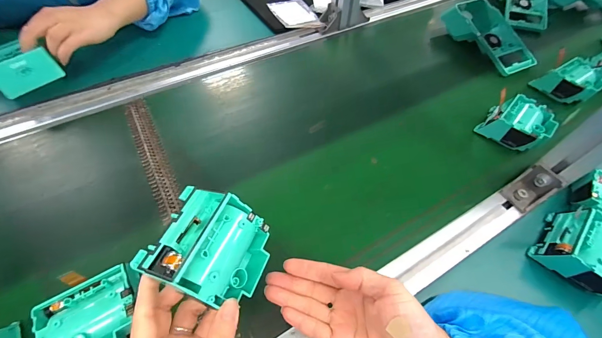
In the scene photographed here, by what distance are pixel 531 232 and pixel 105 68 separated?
66.0 cm

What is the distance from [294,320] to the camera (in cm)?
23.2

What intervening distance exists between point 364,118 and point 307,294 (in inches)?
13.11

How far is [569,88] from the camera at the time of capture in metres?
0.45

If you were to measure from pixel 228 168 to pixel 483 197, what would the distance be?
336 millimetres

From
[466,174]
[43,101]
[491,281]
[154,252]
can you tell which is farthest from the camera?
[43,101]

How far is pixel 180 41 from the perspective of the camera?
57.4cm

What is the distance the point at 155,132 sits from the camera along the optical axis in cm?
41.5

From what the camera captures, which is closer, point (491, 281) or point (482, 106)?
point (491, 281)

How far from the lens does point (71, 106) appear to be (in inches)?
17.27

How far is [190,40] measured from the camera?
59.2 centimetres

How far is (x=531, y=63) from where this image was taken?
0.52m

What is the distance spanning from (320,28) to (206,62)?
0.24 meters

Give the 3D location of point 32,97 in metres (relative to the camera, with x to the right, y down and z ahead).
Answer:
(-0.402, -0.108, 0.429)

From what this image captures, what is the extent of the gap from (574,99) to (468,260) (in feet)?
1.23

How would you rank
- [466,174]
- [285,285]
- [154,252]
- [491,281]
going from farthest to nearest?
[466,174] > [491,281] > [285,285] > [154,252]

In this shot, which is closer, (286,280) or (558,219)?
(286,280)

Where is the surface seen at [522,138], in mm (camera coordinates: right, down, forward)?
(299, -41, 385)

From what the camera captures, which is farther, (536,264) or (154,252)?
(536,264)

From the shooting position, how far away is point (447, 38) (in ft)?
1.94

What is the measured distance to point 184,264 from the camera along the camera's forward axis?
188mm

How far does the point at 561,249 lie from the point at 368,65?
426 mm

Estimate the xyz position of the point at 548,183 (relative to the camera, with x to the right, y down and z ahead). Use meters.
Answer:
(0.293, 0.017, 0.337)
